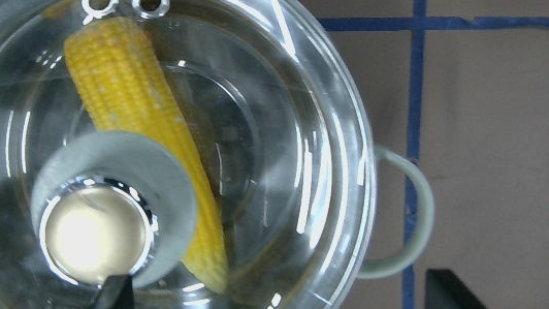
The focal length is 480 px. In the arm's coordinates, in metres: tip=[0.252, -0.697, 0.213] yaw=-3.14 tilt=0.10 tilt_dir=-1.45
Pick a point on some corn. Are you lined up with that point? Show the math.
Corn: at (125, 92)
Going straight down, the gripper lands at: (261, 189)
Gap right in the picture: about -0.078 m
Gap up in the picture: about 0.067 m
Picture right, in the arm's axes = (cos(yaw), sin(yaw)) = (cos(-3.14), sin(-3.14)) = (-1.000, -0.002)
Picture up, in the arm's axes = (-sin(yaw), cos(yaw)) = (0.002, -1.000)
Move = gap right * picture right + gap up * picture up = -0.078 * (-1.000, -0.002) + 0.067 * (0.002, -1.000) = (0.078, -0.067) m
Goal = tip + move = (0.252, -0.697) + (0.078, -0.067) = (0.330, -0.764) m
Distance to move = sqrt(0.078^2 + (-0.067)^2) = 0.103 m
Lined up (within 0.02 m)? 0.103 >= 0.02, so no
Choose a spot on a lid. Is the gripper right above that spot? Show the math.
Lid: at (260, 85)
Going straight down, the gripper lands at: (261, 189)
Gap right in the picture: about 0.000 m
Gap up in the picture: about 0.071 m
Picture right, in the arm's axes = (cos(yaw), sin(yaw)) = (cos(-3.14), sin(-3.14)) = (-1.000, -0.002)
Picture up, in the arm's axes = (-sin(yaw), cos(yaw)) = (0.002, -1.000)
Move = gap right * picture right + gap up * picture up = 0.000 * (-1.000, -0.002) + 0.071 * (0.002, -1.000) = (0.000, -0.071) m
Goal = tip + move = (0.252, -0.697) + (0.000, -0.071) = (0.252, -0.768) m
Distance to move = sqrt(0.000^2 + (-0.071)^2) = 0.071 m
Lined up (within 0.02 m)? 0.071 >= 0.02, so no
